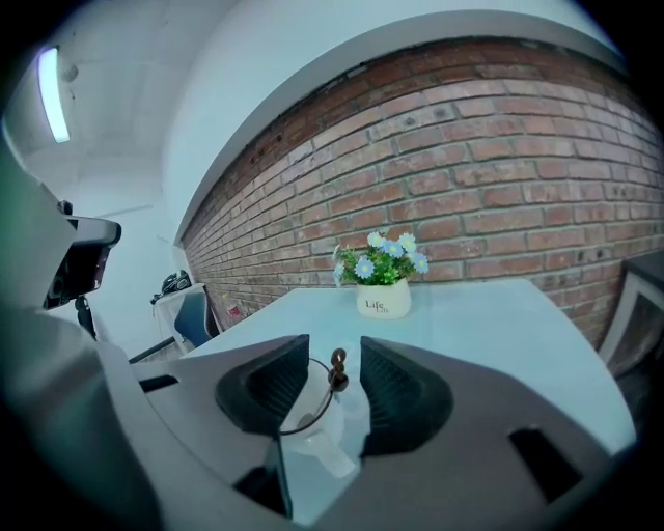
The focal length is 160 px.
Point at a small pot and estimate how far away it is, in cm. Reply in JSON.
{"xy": [384, 299], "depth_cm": 29.8}
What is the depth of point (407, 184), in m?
0.355
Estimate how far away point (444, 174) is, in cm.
30.2
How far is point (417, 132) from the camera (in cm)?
29.7
